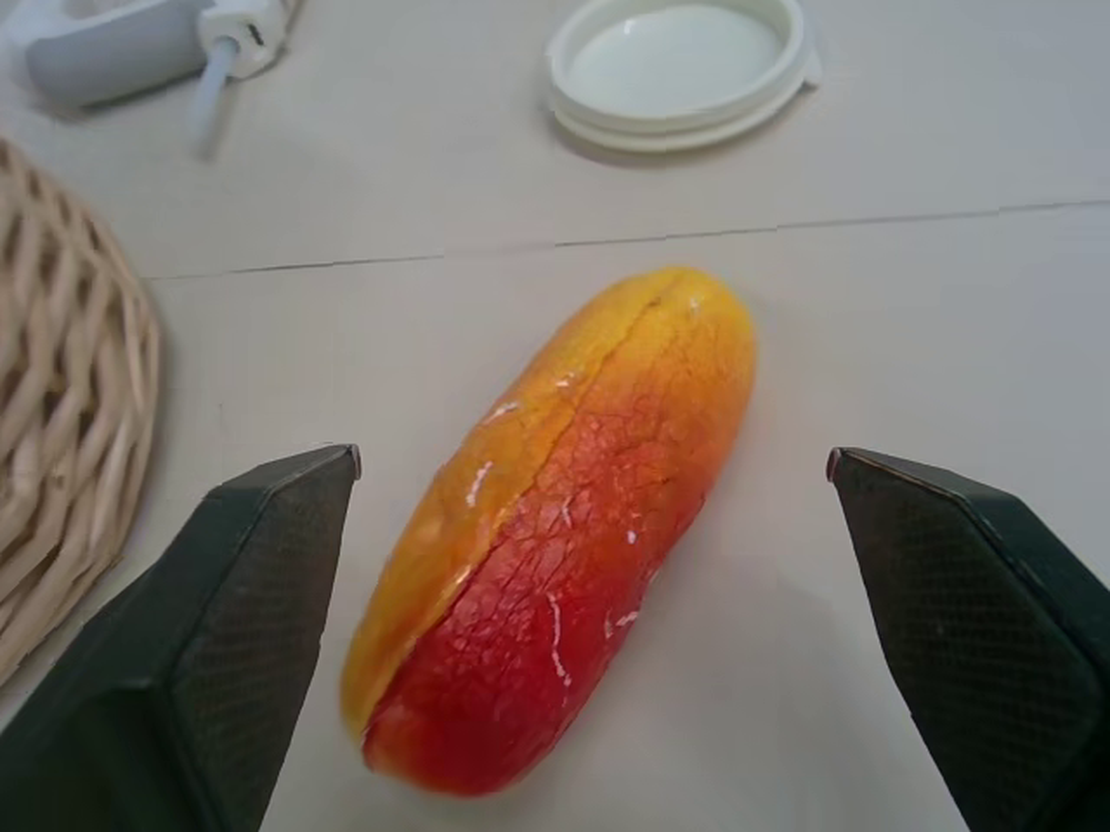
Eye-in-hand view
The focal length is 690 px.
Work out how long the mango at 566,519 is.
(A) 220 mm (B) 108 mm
B
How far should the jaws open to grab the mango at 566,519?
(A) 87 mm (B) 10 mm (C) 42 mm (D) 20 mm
C
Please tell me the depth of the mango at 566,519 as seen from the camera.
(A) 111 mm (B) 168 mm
A
